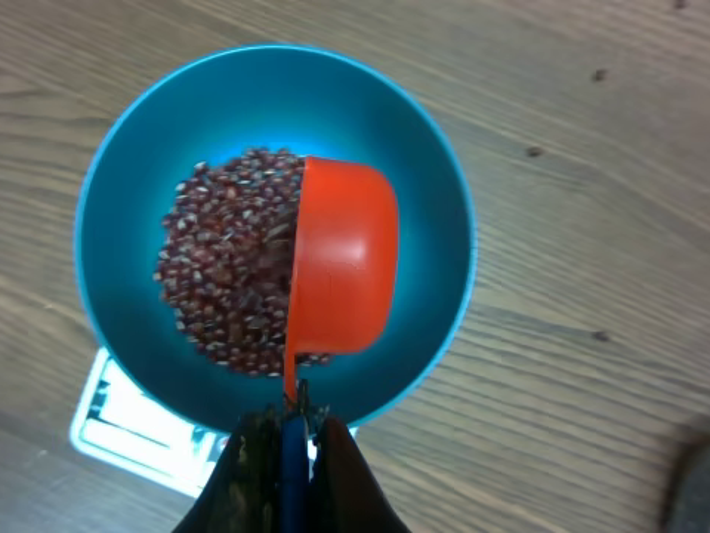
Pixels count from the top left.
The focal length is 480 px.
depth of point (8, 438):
267 mm
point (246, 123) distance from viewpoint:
243 mm
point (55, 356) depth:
274 mm
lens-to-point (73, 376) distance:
275 mm
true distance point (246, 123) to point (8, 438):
234 mm
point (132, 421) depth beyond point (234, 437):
184 mm
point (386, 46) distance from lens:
319 mm
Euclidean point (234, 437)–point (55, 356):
257 mm
